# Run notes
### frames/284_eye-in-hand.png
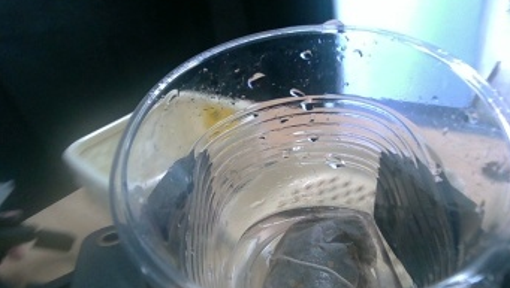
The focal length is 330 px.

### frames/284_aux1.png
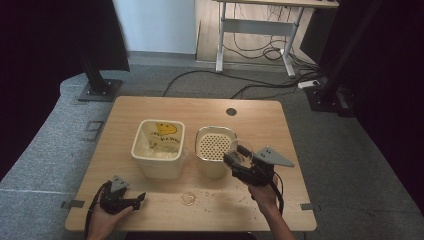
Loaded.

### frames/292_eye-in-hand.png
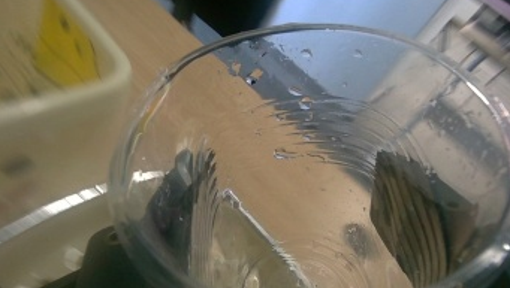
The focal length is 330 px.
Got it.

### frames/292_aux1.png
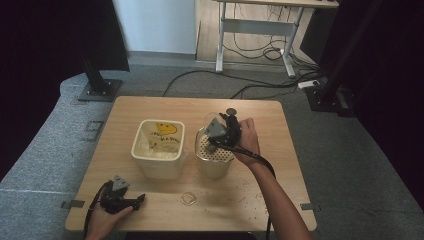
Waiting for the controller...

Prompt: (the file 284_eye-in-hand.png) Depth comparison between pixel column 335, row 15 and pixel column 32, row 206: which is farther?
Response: pixel column 335, row 15

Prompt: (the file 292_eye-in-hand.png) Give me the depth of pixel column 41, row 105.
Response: 0.16 m

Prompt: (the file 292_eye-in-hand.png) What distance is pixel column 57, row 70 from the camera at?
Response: 0.25 m

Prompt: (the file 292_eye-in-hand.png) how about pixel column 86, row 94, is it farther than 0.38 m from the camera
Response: no

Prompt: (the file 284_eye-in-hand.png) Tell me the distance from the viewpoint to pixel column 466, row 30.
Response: 1.50 m

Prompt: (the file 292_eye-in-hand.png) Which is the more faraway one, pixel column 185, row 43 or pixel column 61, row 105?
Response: pixel column 185, row 43

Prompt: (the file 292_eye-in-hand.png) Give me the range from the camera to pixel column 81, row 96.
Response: 0.17 m

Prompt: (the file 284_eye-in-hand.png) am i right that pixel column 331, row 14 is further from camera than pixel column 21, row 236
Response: yes

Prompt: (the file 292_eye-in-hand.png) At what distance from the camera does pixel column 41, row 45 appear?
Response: 0.25 m

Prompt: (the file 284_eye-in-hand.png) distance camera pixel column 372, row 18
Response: 1.66 m

